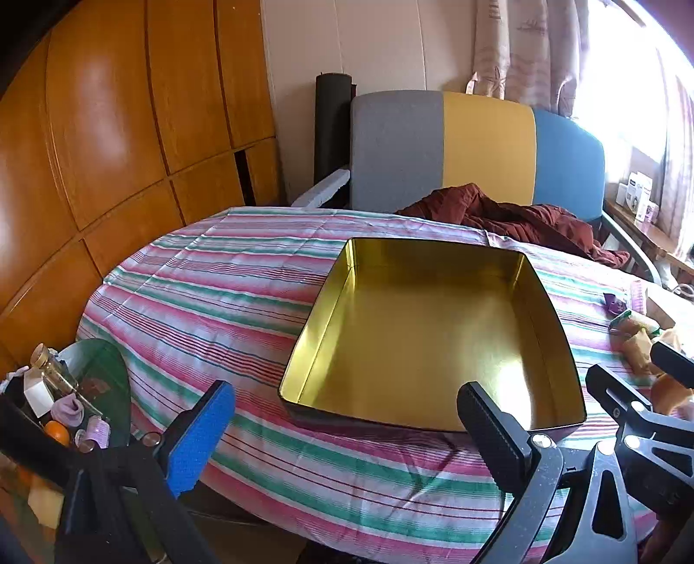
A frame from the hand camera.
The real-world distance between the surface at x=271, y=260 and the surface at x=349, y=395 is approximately 0.308 meters.
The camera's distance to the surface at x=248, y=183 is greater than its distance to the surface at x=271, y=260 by 0.642 meters.
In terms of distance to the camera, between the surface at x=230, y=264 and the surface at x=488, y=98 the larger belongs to the surface at x=488, y=98.
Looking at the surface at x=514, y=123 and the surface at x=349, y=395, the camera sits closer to the surface at x=349, y=395.
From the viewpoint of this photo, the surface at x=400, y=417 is 0.232 meters away.
